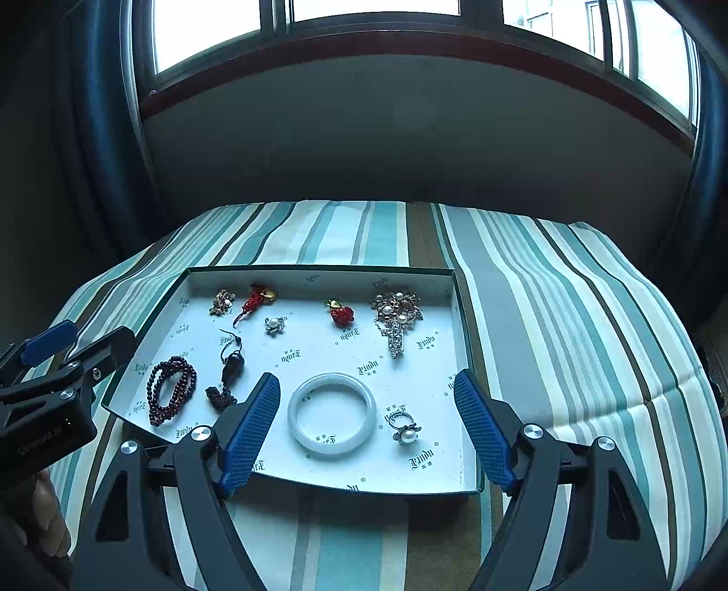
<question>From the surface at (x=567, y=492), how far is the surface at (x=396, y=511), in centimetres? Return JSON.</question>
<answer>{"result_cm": 13.7}</answer>
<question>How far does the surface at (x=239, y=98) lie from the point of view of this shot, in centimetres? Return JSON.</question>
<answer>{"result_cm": 55.3}</answer>
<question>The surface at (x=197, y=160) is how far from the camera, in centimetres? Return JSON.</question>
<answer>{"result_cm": 68.2}</answer>
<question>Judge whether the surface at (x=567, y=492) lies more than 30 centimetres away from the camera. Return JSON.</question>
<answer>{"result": false}</answer>
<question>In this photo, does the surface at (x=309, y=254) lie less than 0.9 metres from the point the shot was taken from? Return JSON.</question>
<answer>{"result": true}</answer>
